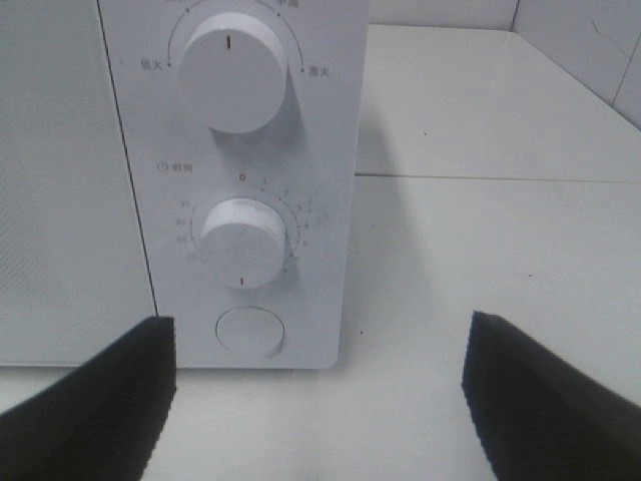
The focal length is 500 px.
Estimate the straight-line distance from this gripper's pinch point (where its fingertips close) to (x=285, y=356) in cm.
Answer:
16.3

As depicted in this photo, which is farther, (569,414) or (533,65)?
(533,65)

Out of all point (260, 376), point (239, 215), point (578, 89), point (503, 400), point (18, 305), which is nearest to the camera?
point (503, 400)

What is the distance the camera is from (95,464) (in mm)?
80

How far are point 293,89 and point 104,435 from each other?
13.9 centimetres

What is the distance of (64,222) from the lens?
0.23 m

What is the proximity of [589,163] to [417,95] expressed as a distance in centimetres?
24.9

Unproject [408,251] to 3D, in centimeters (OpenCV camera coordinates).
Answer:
(7.2, 2.5, 40.9)

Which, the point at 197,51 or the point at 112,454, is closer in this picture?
the point at 112,454

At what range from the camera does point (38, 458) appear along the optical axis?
0.06 meters

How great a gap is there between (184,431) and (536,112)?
60.1cm

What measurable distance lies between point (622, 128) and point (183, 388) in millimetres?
622

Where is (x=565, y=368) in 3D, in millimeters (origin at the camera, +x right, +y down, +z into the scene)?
(44, 27, 92)

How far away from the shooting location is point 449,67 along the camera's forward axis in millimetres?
821

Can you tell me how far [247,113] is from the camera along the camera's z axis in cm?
17.8

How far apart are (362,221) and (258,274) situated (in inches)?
9.07

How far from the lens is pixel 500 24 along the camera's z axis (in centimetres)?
100.3

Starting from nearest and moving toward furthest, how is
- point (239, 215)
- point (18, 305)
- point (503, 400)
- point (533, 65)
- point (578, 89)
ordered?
point (503, 400), point (239, 215), point (18, 305), point (578, 89), point (533, 65)

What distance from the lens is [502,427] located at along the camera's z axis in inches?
4.01

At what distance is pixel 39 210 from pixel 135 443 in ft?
0.53

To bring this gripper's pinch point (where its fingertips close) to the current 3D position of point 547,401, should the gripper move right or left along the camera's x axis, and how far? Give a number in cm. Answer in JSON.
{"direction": "right", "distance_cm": 3.8}

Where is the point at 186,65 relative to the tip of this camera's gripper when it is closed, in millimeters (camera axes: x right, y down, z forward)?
(-45, -83, 49)

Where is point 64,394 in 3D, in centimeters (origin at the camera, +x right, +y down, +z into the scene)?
(-4.1, 2.8, 8.2)

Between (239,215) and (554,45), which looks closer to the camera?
(239,215)

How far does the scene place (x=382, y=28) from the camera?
1011 millimetres

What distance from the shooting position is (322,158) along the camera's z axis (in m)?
0.21

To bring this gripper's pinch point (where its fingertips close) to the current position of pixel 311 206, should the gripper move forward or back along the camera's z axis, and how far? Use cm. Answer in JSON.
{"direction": "forward", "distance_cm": 10.0}
